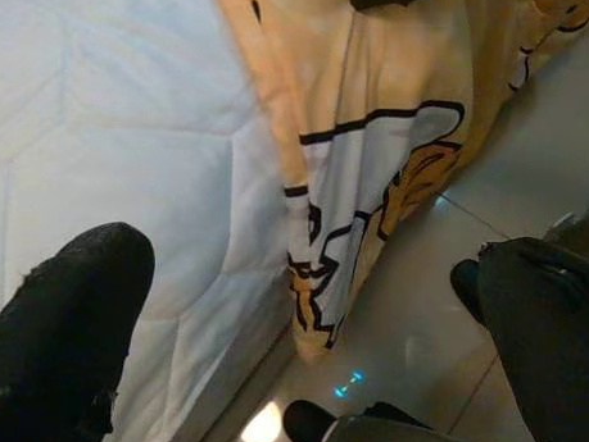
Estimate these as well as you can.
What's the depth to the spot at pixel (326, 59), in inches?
around 12 in
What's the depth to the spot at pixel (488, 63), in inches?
around 17 in
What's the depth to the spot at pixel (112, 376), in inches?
around 3 in
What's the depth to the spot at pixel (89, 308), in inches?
around 3 in
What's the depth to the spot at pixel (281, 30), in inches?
around 11 in
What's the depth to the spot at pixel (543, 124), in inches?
around 36 in
